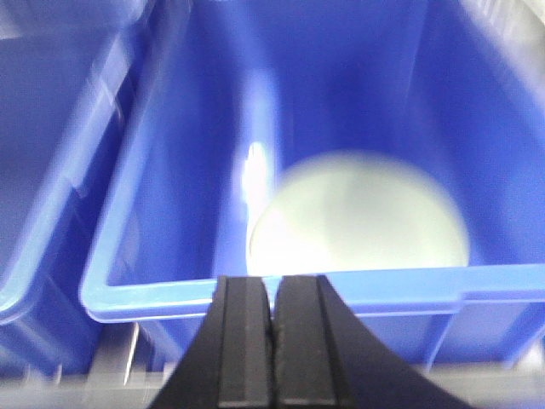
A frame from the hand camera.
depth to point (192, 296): 9.8 inches
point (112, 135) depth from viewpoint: 16.1 inches
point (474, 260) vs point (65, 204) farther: point (474, 260)
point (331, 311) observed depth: 3.6 inches
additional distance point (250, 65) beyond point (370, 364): 21.8 inches
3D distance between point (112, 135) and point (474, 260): 15.1 inches
